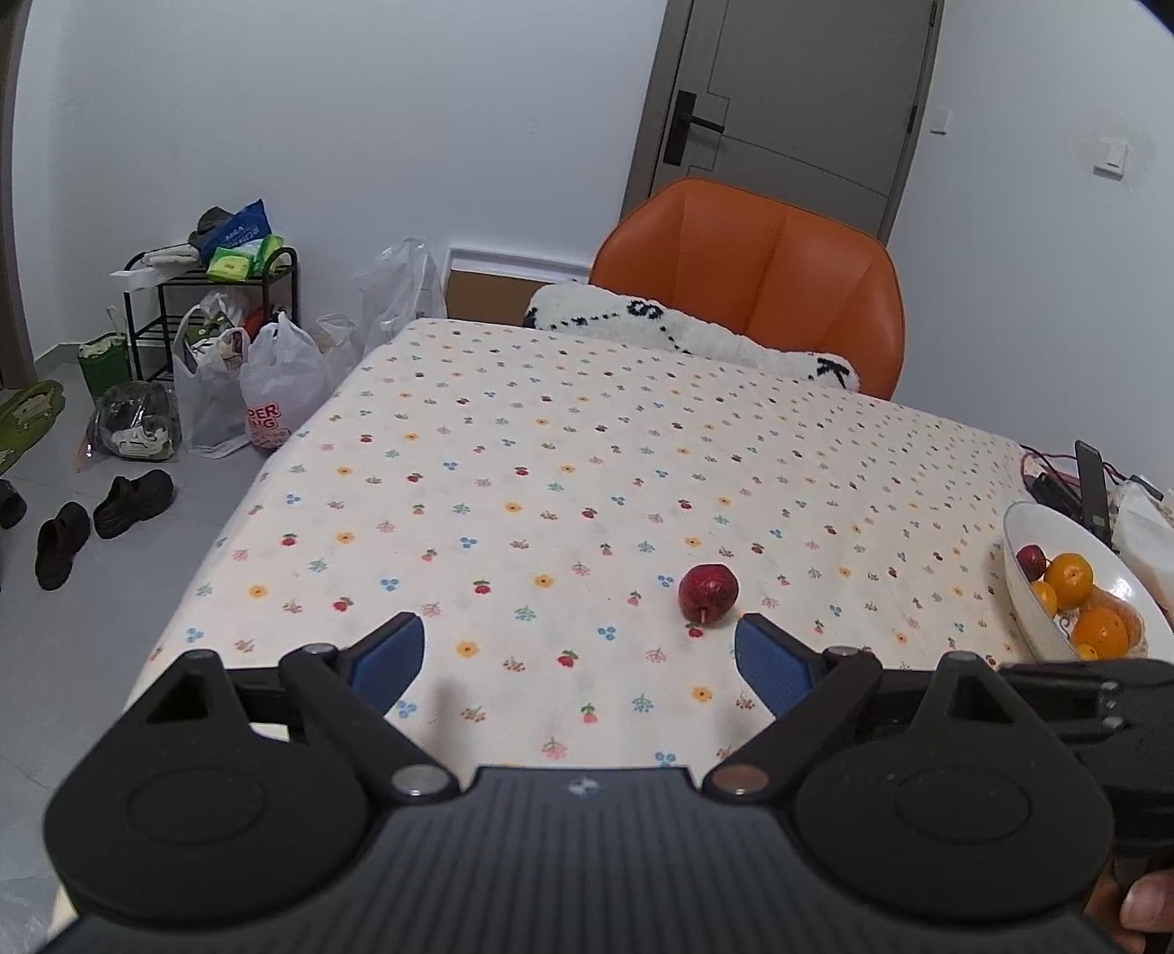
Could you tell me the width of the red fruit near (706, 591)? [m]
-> 0.027 metres
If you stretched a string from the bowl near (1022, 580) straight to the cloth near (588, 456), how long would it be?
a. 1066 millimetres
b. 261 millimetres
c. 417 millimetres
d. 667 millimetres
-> b. 261 millimetres
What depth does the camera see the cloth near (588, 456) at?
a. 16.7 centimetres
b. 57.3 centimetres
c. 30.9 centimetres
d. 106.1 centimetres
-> c. 30.9 centimetres
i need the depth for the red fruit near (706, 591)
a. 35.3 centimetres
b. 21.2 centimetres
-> b. 21.2 centimetres
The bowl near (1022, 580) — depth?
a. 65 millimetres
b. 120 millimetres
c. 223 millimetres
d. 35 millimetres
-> c. 223 millimetres
